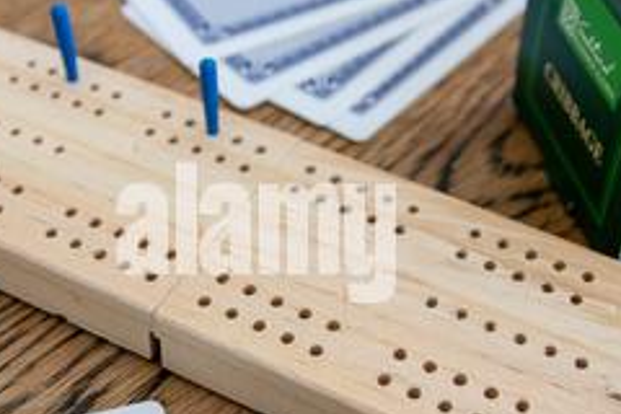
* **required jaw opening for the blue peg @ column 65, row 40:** 0.4 cm.
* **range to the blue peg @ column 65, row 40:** 41.1 cm.
